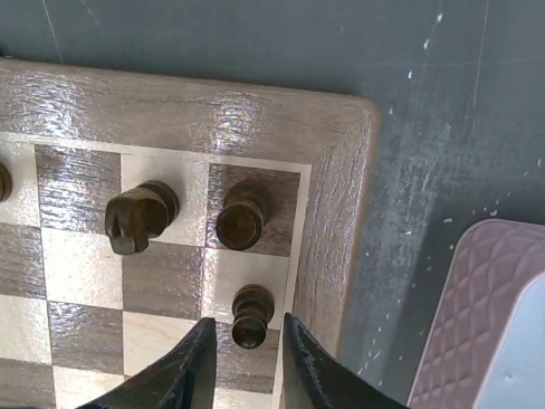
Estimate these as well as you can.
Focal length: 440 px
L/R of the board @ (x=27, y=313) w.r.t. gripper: left
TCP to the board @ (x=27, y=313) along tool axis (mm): 17
